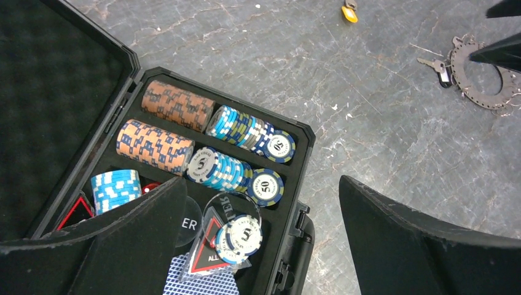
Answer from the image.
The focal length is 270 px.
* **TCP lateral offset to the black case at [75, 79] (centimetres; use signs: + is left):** +18.6
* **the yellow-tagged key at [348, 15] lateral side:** right
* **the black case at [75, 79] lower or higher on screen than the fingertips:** higher
